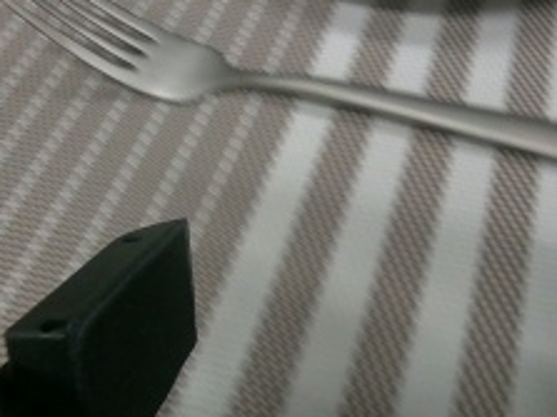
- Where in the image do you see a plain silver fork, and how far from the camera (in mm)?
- x=350, y=91, 149 mm
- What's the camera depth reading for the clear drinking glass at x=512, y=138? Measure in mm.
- Not in this picture.
